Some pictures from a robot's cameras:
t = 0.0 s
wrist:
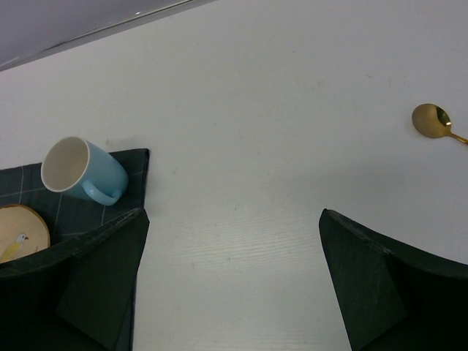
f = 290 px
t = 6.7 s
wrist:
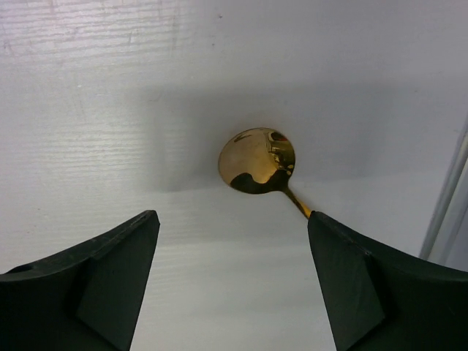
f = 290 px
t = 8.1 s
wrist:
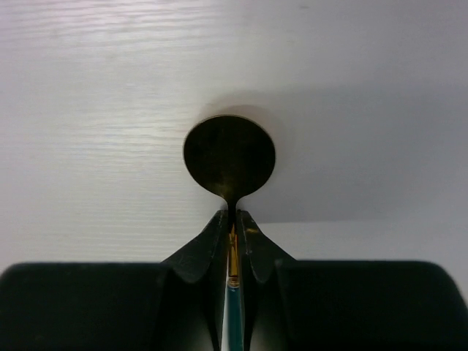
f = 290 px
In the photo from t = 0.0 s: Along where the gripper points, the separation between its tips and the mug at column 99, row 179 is 168mm.
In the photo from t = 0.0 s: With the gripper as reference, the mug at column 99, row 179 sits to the left.
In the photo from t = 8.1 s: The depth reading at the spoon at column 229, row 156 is 124mm.
